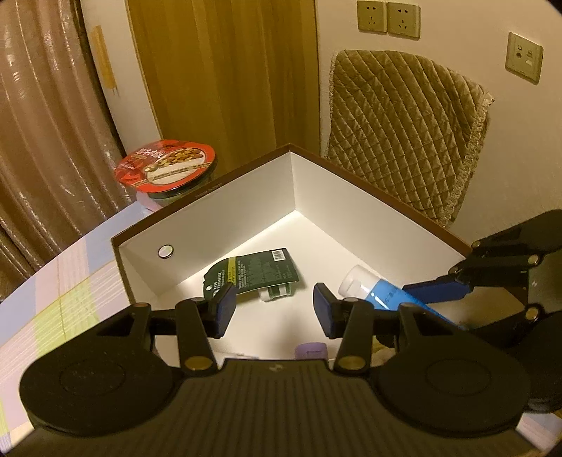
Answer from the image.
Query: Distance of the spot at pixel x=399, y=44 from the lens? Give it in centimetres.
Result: Around 45.5 cm.
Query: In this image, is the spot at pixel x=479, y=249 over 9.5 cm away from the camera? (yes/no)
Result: Yes
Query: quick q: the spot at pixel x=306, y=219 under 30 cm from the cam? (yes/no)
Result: No
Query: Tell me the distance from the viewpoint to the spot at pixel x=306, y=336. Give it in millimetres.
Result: I'd estimate 260 mm.
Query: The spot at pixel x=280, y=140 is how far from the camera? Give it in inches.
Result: About 28.1 in.
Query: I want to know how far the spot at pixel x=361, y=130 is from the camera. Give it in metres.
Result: Estimated at 0.615 m.
